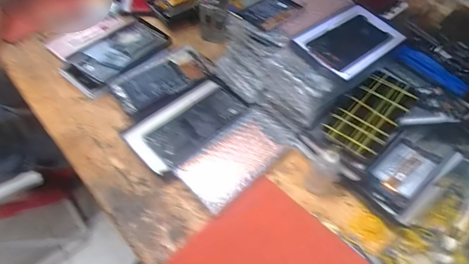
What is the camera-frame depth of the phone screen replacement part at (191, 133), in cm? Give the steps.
Edges: (139, 157), (227, 91)
Actual span across the view ≈ 18.0 cm
Apparent span = √((227 - 139)² + (157 - 91)²) = 110 px
Focal length ≈ 320 px
Depth = focal length × actual span / apparent span = 320 × 18.0 / 110 = 52.4 cm
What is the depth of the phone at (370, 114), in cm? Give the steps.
Edges: (395, 77), (344, 145)
Actual span across the view ≈ 12.3 cm
Apparent span = √((395 - 344)² + (145 - 77)²) = 85 px
Depth = focal length × actual span / apparent span = 320 × 12.3 / 85 = 46.3 cm
